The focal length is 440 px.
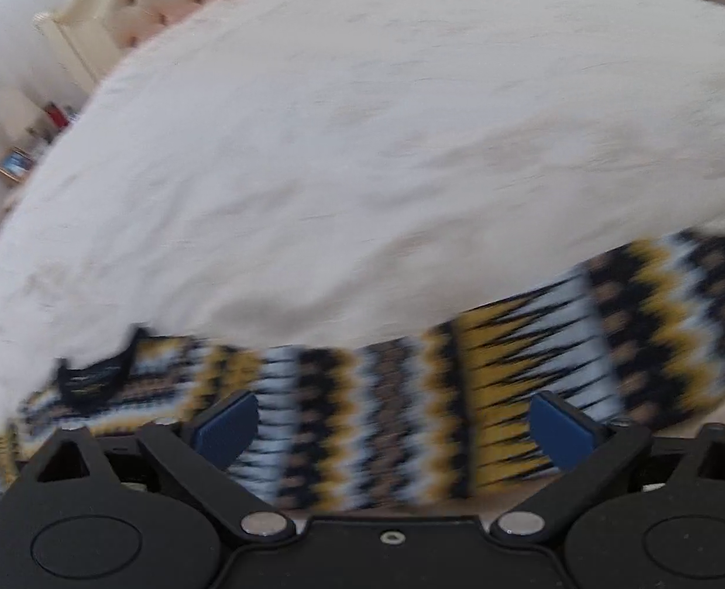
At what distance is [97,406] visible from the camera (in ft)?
1.302

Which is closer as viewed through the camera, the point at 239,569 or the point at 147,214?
the point at 239,569

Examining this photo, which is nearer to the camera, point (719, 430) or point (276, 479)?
point (719, 430)

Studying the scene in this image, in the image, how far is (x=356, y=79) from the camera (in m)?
0.562

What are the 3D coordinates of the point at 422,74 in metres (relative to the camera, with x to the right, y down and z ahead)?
(0.072, -0.281, 0.502)

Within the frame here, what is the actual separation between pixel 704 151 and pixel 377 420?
10.50 inches

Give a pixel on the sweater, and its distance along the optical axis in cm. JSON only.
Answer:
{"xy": [390, 409], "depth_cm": 27.2}

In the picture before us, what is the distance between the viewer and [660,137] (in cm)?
20.8

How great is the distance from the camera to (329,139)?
1.613 ft

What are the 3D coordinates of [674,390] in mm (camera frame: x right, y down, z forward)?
(139, 43, 154)

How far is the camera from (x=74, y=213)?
28.31 inches

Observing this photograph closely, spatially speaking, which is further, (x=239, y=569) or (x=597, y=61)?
(x=597, y=61)

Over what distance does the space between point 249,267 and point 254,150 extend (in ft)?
0.711

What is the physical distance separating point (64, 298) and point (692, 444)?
711 millimetres

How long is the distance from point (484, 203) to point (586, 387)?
0.515ft

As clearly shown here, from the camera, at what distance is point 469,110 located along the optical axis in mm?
411

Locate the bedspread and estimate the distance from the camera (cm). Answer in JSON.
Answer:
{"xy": [419, 117], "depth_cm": 44.5}

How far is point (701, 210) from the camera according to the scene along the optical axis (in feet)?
0.570

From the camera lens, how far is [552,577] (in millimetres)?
44
